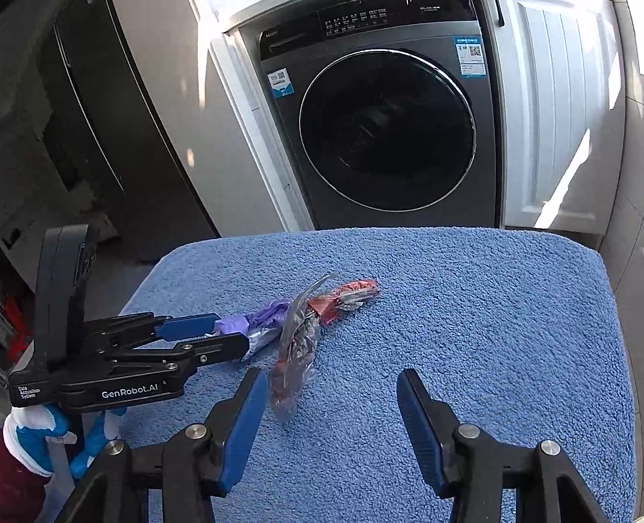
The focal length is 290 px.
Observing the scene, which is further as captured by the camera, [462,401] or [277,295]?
[277,295]

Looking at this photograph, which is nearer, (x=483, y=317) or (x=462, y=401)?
(x=462, y=401)

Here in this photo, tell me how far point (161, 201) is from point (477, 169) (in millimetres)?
1270

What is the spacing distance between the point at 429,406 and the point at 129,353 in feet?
0.524

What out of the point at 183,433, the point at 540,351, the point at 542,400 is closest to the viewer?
the point at 183,433

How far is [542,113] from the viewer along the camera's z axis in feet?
1.732

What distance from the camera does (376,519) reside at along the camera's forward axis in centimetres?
11.0

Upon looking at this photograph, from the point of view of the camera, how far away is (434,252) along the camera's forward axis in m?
0.261

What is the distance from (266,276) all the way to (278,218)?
692 millimetres

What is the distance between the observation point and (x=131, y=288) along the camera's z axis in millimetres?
1577

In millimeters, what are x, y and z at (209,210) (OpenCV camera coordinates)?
(-429, -205, 1064)

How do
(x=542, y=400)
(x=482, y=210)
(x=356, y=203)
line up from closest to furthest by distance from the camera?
(x=542, y=400) → (x=482, y=210) → (x=356, y=203)

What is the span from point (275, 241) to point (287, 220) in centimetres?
66.3

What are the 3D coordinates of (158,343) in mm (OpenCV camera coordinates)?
(-180, 84, 275)

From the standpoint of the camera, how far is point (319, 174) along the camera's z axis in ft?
2.877

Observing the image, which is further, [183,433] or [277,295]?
[277,295]

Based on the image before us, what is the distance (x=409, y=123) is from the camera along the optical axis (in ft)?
2.193

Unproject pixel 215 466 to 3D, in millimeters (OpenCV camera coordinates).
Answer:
(-30, 53, 60)

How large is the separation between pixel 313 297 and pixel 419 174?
2.141 feet

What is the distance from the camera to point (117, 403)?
0.120 metres

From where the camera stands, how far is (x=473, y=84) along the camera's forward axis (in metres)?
0.549

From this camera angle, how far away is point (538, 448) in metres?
0.054

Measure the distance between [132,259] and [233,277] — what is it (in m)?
2.066
